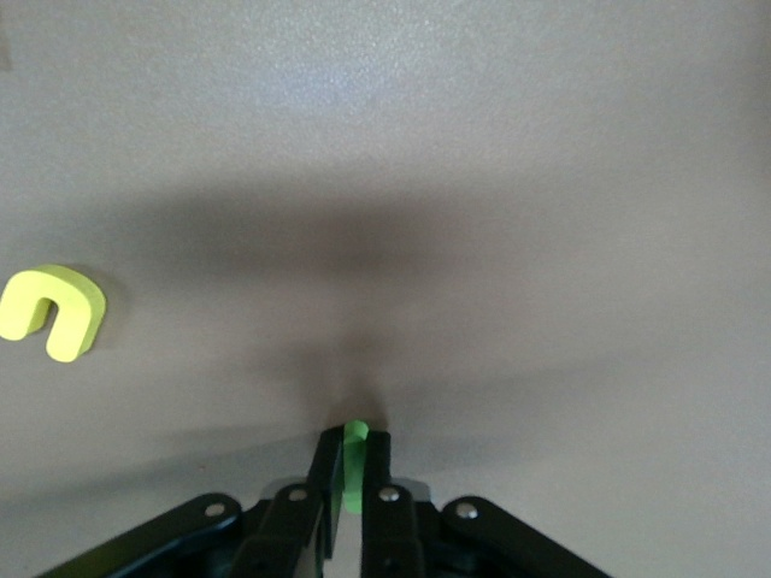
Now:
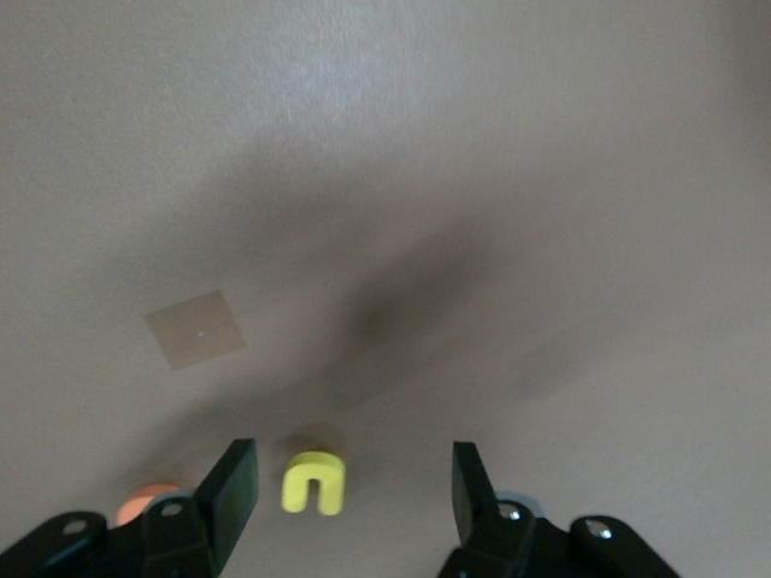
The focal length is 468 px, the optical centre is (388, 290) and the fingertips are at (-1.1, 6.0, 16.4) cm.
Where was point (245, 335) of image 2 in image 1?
[13, 55]
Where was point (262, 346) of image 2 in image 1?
[37, 82]
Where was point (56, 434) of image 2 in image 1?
out of view
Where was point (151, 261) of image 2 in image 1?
out of view
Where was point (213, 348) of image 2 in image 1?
out of view
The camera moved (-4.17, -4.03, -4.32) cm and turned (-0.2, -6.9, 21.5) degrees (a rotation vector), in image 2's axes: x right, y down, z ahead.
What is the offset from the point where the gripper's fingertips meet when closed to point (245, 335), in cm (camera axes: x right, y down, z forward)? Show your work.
Same point in image 1: (13, 55)
Lens distortion: small
Corrected for the turn = (13, 55) rotated by (0.2, 6.9, -21.5) degrees = (44, 205)
Shift in x = 44 − 245 = -201 px
Pixels from centre = 44 − 388 = -344 px
Depth = (focal length × move right − pixels from centre × move ahead) ÷ shift = (468 × (-4.17) − (-344) × (-4.32)) ÷ (-201) = (-1951.56 − 1486.08) ÷ (-201) = -3437.64 ÷ (-201) = 17.1 cm
Right of the camera = (x − centre x) × depth ÷ focal length = (245 − 388) × 17.1 ÷ 468 = -5.2 cm
Down from the camera = (y − centre y) × depth ÷ focal length = (335 − 290) × 17.1 ÷ 468 = 1.6 cm
From the fingertips = (right, down, depth) − fingertips = (-5.2, 1.6, 17.1) − (-1.1, 6.0, 16.4) = (-4.1, -4.4, 0.7) cm
Between the fingers? no
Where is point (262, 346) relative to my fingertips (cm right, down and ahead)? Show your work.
Same point in image 1: (37, 82)
Lens distortion: small
Corrected for the turn = (37, 82) rotated by (0.2, 6.9, -21.5) degrees = (71, 219)
Shift in x = 71 − 262 = -191 px
Pixels from centre = 71 − 388 = -317 px
Depth = (focal length × move right − pixels from centre × move ahead) ÷ shift = (468 × (-4.17) − (-317) × (-4.32)) ÷ (-191) = (-1951.56 − 1369.44) ÷ (-191) = -3321 ÷ (-191) = 17.4 cm
Right of the camera = (x − centre x) × depth ÷ focal length = (262 − 388) × 17.4 ÷ 468 = -4.7 cm
Down from the camera = (y − centre y) × depth ÷ focal length = (346 − 290) × 17.4 ÷ 468 = 2.1 cm
From the fingertips = (right, down, depth) − fingertips = (-4.7, 2.1, 17.4) − (-1.1, 6.0, 16.4) = (-3.6, -3.9, 1.0) cm
Between the fingers? no
